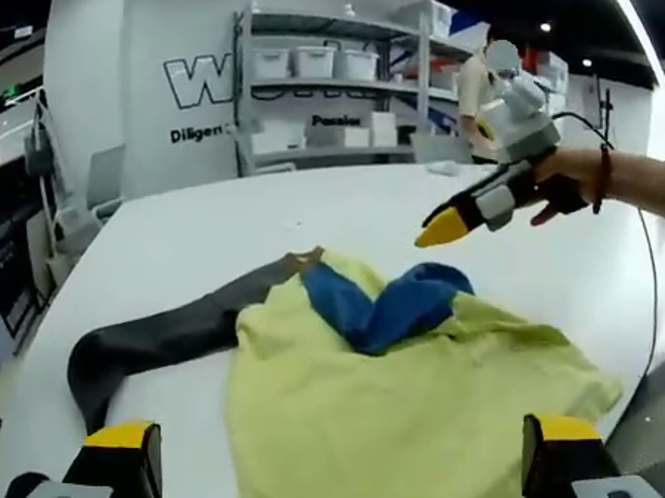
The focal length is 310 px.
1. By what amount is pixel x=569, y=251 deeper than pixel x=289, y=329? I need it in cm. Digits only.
20.6
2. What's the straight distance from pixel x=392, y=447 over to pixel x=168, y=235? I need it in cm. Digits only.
58.4
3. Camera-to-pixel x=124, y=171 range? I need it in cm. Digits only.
214.5
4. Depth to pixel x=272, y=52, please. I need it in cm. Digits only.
191.1
